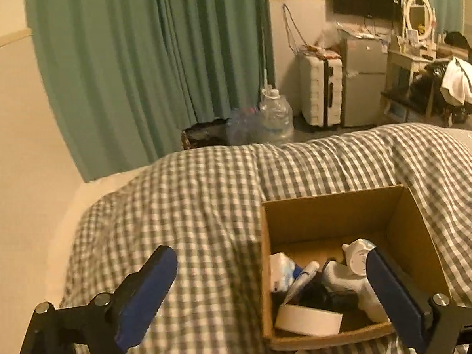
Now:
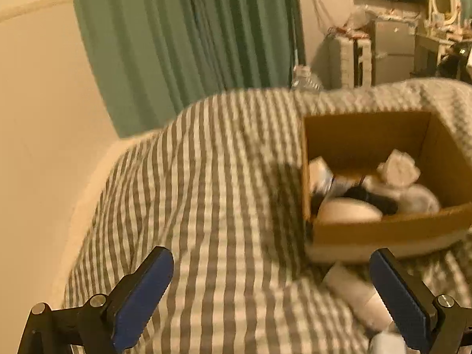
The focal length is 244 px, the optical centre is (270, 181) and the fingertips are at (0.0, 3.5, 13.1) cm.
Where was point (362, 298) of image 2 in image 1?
out of view
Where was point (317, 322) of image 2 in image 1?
out of view
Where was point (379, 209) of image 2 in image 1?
[338, 312]
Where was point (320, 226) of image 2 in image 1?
[278, 341]
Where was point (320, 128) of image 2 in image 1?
[282, 212]
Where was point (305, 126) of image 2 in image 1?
[266, 211]
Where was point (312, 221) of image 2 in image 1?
[270, 337]
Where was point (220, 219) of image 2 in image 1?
[186, 318]
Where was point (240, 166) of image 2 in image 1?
[201, 253]
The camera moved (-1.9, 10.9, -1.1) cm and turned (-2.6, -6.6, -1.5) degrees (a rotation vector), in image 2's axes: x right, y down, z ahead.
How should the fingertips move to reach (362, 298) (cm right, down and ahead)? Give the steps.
In image 1: out of view, so can't triangulate
Estimated depth: about 23.2 cm
Right of the camera: about 10.1 cm
Down from the camera: about 12.9 cm
From the fingertips = (right, down, depth) - fingertips = (10.1, 12.9, 23.2) - (0.0, 3.5, 13.1) = (10.1, 9.4, 10.1) cm
Is that point where the fingertips would close? no
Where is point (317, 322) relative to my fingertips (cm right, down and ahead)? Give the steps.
In image 1: out of view, so can't triangulate
Estimated depth: about 19.7 cm
Right of the camera: about 4.4 cm
Down from the camera: about 13.2 cm
From the fingertips = (right, down, depth) - fingertips = (4.4, 13.2, 19.7) - (0.0, 3.5, 13.1) = (4.4, 9.7, 6.6) cm
Is that point where the fingertips would close? no
